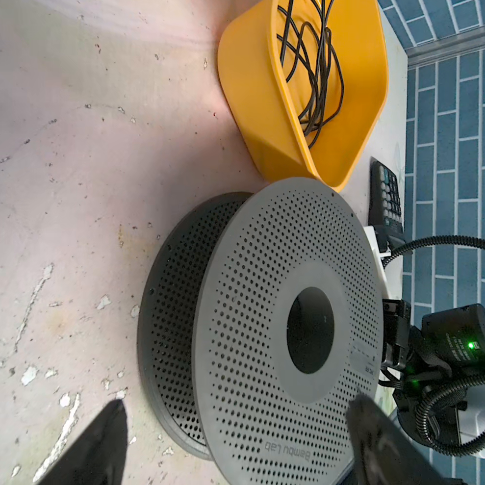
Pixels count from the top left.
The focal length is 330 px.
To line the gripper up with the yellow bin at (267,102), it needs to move 1.0 inches to the right.
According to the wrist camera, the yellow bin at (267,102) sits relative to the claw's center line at 2.0 inches up.
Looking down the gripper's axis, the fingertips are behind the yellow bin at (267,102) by 7.8 inches.
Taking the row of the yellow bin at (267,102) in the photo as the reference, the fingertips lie below it.
